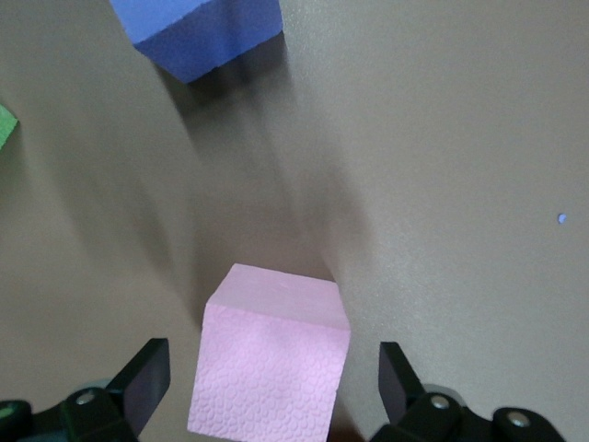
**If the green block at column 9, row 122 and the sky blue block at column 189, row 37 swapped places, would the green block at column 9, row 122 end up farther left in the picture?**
No

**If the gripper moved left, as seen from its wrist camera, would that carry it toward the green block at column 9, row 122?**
Yes

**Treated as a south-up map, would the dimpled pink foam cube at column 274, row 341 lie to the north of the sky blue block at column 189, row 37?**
Yes

